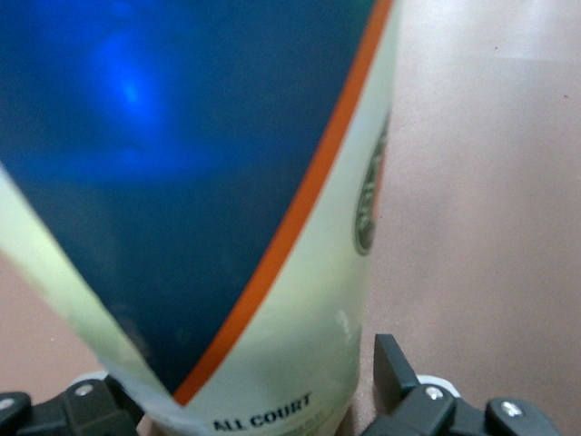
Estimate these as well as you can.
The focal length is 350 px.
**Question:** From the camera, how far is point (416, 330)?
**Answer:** 6.6 inches

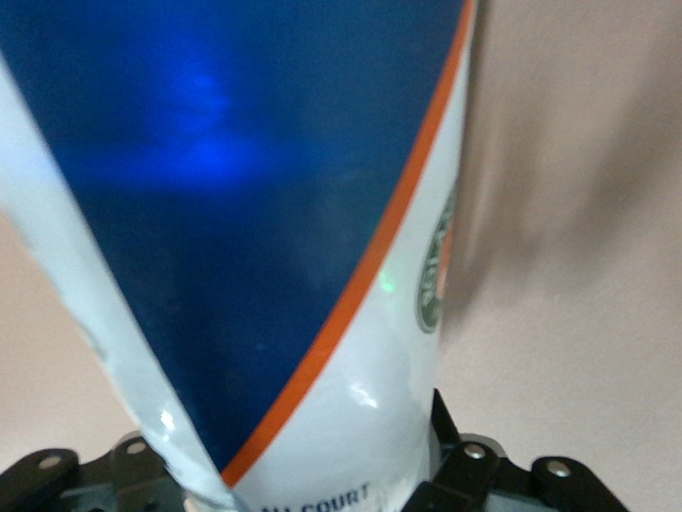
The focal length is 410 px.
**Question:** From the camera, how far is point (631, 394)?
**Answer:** 6.5 inches

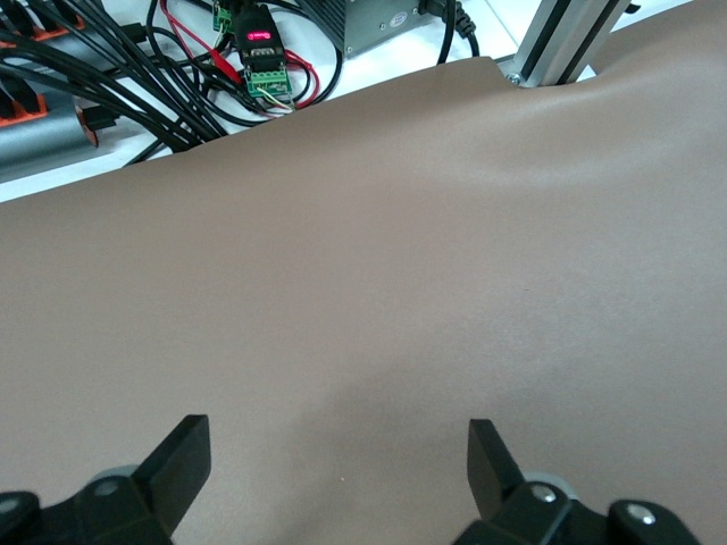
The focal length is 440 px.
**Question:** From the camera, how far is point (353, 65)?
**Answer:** 14.7 inches

